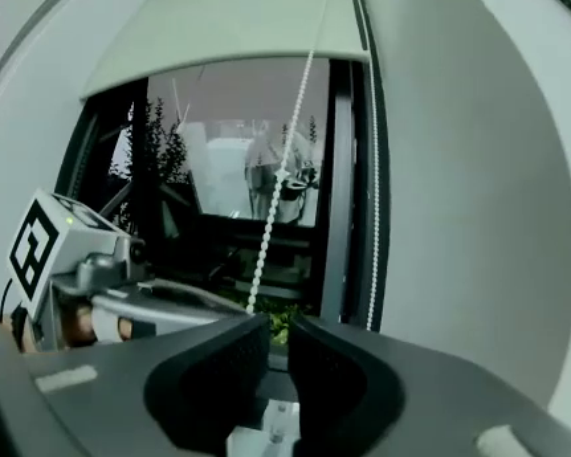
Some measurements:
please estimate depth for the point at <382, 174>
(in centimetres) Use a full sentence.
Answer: The camera is separated from the point at <382, 174> by 26.9 cm.
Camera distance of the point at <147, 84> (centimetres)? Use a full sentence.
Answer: Relative to the camera, the point at <147, 84> sits at a depth of 50.9 cm.
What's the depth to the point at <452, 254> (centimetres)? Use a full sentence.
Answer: The camera sees the point at <452, 254> at a depth of 13.1 cm.
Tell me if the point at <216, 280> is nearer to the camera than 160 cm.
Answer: yes
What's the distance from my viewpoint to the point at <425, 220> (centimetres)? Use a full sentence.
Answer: Relative to the camera, the point at <425, 220> sits at a depth of 17.6 cm.
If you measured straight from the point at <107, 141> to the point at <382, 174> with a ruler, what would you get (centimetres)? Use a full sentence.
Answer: The distance separating the point at <107, 141> and the point at <382, 174> is roughly 73.2 cm.
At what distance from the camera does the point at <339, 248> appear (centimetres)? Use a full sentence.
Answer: Measured from the camera, the point at <339, 248> is 30.2 cm away.
